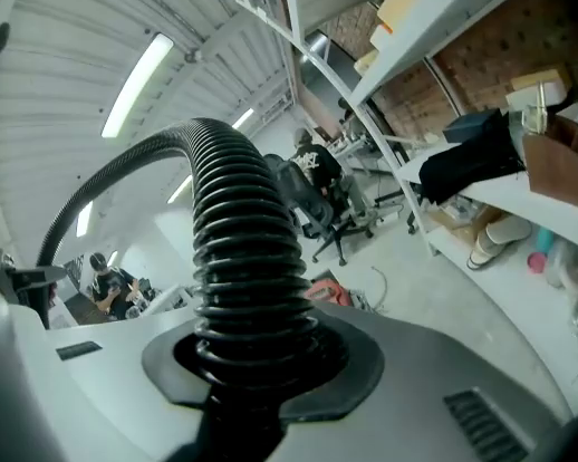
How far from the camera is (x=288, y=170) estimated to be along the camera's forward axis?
4.283 feet

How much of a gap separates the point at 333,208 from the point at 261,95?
343.7 cm

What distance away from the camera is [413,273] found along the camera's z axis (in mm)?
989

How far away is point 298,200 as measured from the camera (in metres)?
1.477

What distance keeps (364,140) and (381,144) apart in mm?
1174

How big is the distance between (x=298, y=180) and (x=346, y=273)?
885 mm

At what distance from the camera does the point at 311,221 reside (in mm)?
1510

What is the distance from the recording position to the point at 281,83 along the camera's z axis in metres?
3.076

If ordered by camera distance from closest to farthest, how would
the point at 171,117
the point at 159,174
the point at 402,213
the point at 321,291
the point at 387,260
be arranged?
the point at 321,291
the point at 387,260
the point at 402,213
the point at 171,117
the point at 159,174

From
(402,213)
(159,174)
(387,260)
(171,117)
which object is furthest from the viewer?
(159,174)

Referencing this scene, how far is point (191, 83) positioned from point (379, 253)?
3.222 metres

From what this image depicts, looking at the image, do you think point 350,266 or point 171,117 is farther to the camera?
point 171,117

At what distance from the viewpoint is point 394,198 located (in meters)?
1.846

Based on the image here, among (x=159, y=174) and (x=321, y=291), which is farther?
(x=159, y=174)

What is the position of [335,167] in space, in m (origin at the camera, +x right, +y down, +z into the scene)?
(0.457, -0.596, 1.554)

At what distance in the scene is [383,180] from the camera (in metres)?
2.490

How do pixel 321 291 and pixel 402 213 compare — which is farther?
pixel 402 213

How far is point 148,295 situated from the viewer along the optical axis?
4.278m

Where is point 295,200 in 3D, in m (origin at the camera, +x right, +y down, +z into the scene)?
(0.057, -0.270, 1.484)

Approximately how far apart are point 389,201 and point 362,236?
1.977 feet

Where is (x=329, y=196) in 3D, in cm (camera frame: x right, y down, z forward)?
(38.6, -31.4, 156.7)

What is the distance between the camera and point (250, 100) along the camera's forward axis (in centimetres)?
318.3

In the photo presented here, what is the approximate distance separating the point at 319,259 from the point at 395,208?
98.8 centimetres
